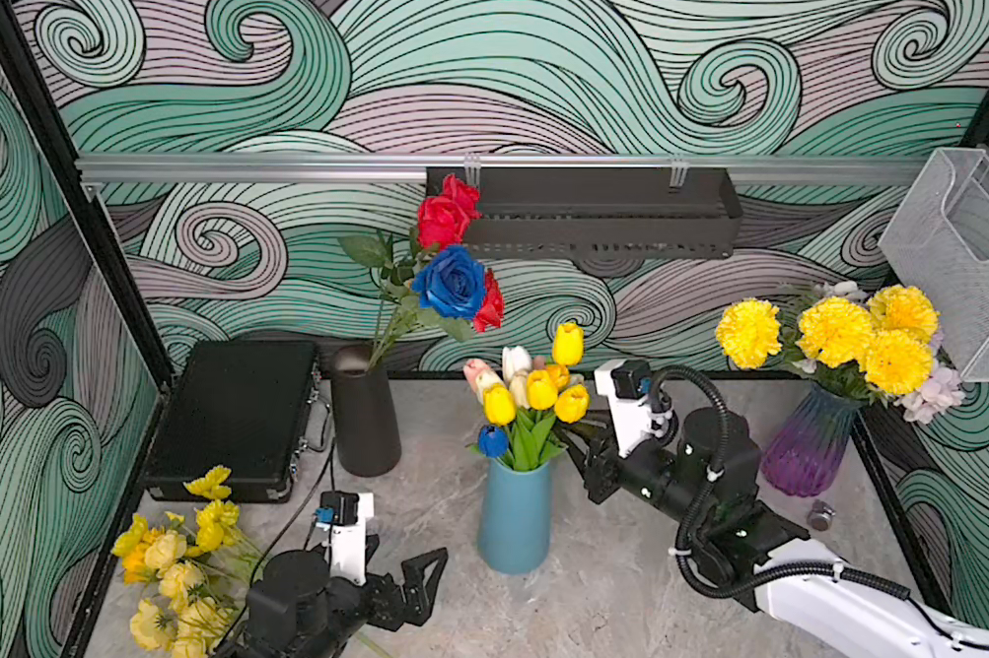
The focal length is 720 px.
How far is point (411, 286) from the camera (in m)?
0.716
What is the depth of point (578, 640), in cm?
93.0
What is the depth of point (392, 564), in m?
1.004
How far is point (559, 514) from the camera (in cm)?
104.7
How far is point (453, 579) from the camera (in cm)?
98.7
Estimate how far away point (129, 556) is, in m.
0.935
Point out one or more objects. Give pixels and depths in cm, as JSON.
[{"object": "black cylindrical vase", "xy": [362, 390], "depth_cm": 98.0}, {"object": "teal ceramic vase", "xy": [516, 501], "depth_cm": 87.3}, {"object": "blue rose", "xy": [453, 284], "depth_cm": 70.4}]
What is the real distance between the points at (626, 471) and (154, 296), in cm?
84.5
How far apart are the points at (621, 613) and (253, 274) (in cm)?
75.5
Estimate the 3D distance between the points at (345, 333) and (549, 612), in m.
0.590
